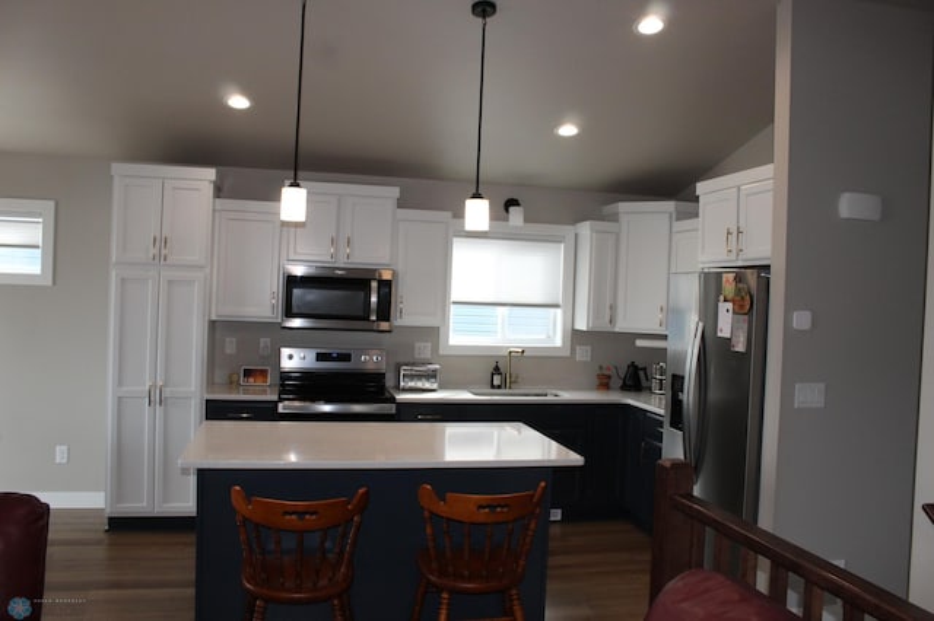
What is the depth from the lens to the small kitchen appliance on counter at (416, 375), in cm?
475.4
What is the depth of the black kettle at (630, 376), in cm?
524.2
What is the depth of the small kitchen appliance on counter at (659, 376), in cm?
509.4
